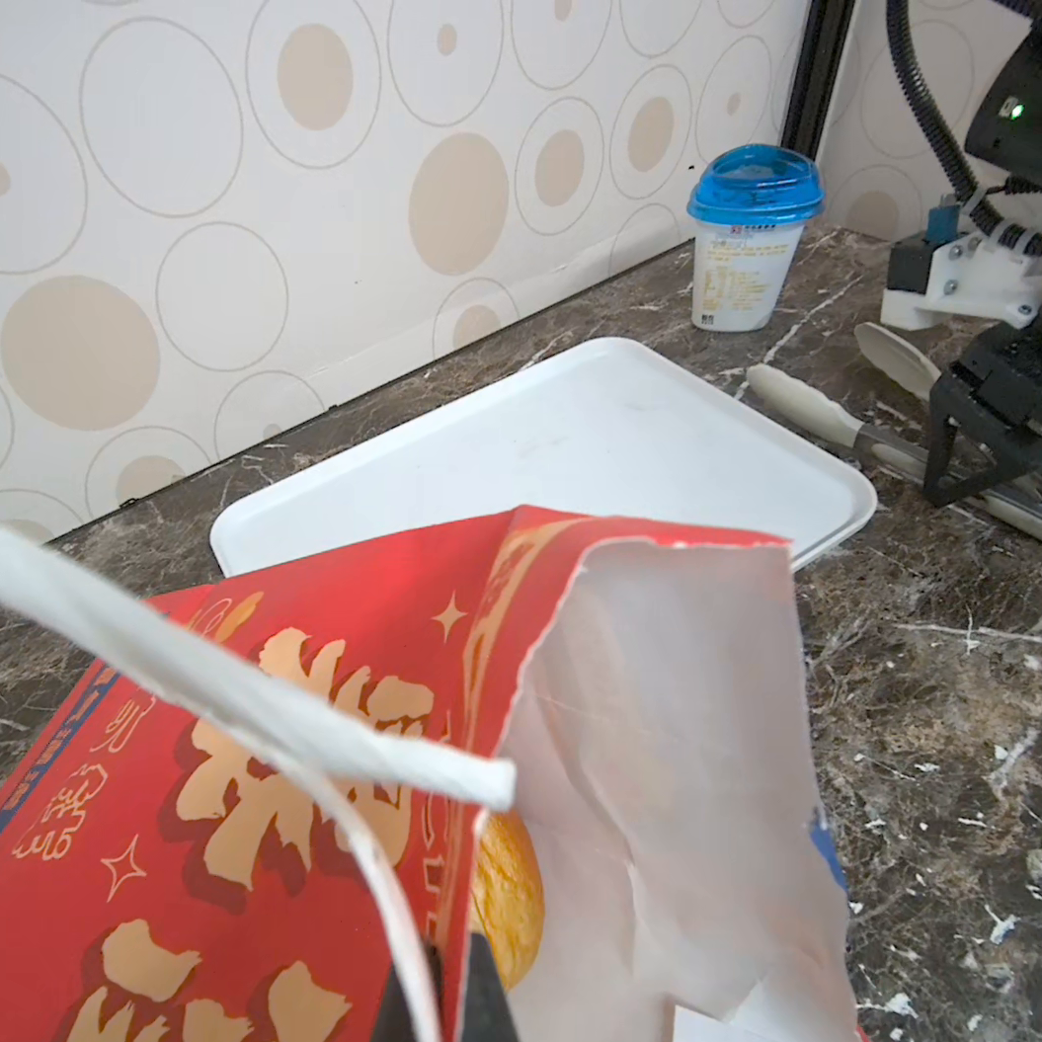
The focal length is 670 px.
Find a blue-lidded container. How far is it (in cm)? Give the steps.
Position in the image: (755, 203)
Edge pixels: (687, 211), (791, 261)
Apparent size = sqrt((791 - 687)^2 + (261 - 211)^2) = 115 px
True size: about 9.2 cm
Distance = focal length * true size / apparent size = 670 * 9.2 / 115 = 53.6 cm
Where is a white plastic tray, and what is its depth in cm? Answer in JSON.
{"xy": [597, 434], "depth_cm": 50.2}
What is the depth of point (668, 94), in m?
0.637
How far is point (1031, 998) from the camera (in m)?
0.254
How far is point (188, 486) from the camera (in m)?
0.529
